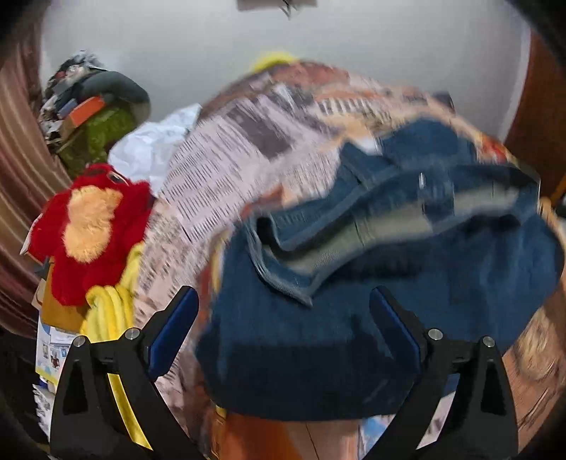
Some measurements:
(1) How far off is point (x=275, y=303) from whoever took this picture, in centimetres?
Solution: 16.9 centimetres
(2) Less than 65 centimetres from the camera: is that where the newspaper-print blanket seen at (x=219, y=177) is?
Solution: Yes
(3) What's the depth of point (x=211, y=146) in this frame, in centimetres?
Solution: 36.3 centimetres
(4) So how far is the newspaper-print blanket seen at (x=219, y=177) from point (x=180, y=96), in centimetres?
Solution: 122.5 centimetres
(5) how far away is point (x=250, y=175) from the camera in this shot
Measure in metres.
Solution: 0.328 metres
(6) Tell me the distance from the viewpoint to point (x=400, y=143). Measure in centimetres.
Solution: 22.5 centimetres
